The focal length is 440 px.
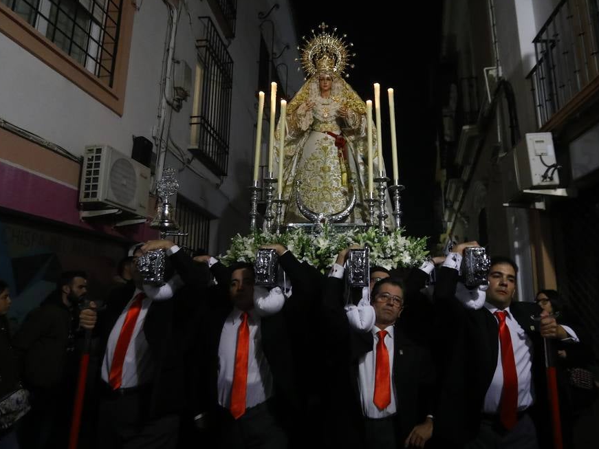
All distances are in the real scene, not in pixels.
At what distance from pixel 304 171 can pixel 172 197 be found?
158 centimetres

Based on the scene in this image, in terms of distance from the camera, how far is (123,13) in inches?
199

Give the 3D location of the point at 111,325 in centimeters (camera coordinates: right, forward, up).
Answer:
(-123, 301, -66)

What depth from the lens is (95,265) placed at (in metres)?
4.42

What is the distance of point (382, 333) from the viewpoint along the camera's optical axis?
2.46m

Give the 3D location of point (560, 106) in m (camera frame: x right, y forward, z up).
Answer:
(2.55, 4.17, 1.14)

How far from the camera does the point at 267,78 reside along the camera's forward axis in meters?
11.6

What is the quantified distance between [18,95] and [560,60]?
194 inches

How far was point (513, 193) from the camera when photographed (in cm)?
444

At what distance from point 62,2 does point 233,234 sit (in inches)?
194

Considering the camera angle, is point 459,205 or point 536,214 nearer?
point 536,214

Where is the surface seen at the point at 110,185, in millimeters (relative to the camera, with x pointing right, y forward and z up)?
(-1758, 4245, 363)

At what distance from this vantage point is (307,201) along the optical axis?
4228mm

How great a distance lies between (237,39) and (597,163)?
25.1 feet

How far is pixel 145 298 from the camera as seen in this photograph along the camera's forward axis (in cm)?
284

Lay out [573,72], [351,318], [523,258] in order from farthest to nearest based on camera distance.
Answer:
[523,258] > [573,72] > [351,318]

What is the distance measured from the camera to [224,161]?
26.9ft

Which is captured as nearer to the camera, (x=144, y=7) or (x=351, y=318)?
(x=351, y=318)

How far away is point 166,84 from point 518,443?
17.8ft

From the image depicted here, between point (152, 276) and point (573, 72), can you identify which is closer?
point (152, 276)

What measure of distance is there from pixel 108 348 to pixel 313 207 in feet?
6.98

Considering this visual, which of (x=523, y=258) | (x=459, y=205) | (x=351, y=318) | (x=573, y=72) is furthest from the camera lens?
(x=459, y=205)

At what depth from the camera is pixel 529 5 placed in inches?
202
